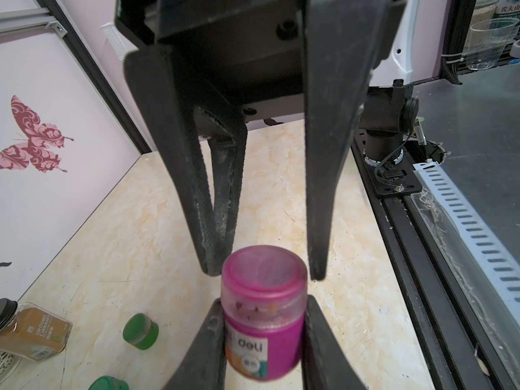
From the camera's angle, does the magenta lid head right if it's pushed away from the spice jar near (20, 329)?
yes

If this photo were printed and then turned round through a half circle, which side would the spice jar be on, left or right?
right

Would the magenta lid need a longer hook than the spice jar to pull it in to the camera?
no

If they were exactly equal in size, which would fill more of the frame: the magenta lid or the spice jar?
the magenta lid

